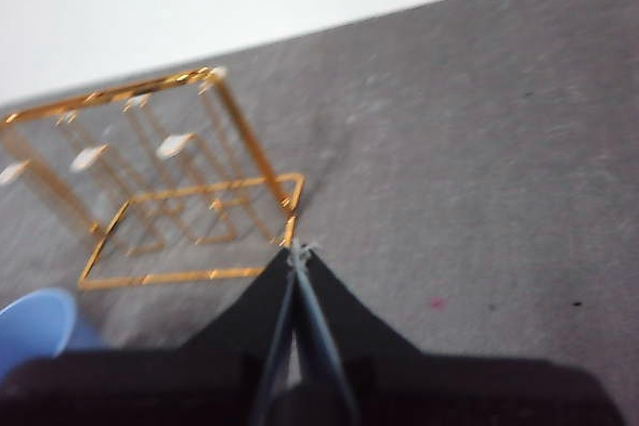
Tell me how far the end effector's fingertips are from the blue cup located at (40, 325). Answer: 307 millimeters.
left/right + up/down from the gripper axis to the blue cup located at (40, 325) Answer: Left by 187 millimeters and down by 163 millimeters.
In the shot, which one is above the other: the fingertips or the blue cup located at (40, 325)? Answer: The fingertips.
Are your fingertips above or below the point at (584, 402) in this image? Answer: Above.
